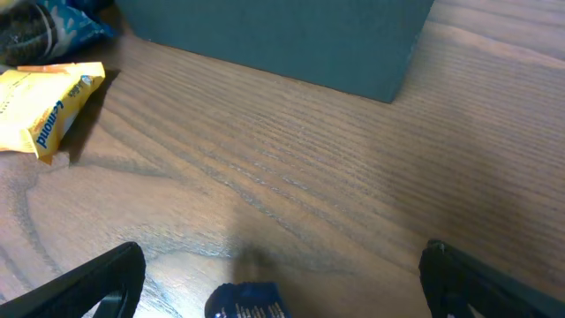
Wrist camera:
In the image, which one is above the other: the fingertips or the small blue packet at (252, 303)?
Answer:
the fingertips
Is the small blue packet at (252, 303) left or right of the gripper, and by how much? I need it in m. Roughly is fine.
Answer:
0.01 m to the left
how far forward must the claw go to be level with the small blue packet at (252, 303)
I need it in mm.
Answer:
~10 mm
